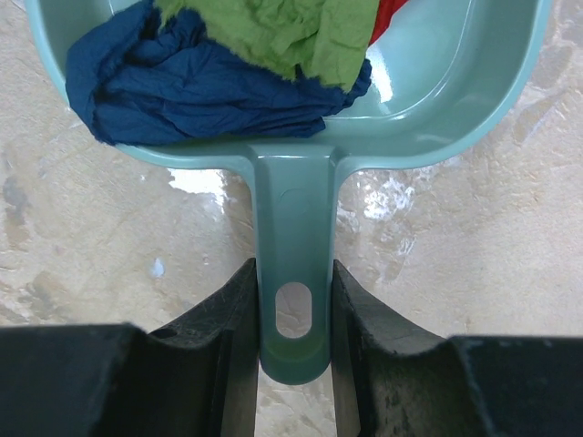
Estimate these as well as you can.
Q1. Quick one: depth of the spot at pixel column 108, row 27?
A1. The camera is 3.7in from the spot at pixel column 108, row 27.

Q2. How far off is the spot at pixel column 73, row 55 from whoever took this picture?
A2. Roughly 3.6in from the viewpoint.

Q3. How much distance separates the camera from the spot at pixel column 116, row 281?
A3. Close to 6.2in.

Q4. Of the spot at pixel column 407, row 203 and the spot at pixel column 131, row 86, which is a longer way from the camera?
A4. The spot at pixel column 407, row 203 is further.

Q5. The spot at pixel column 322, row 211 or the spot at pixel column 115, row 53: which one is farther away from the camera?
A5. The spot at pixel column 322, row 211, I'd say.

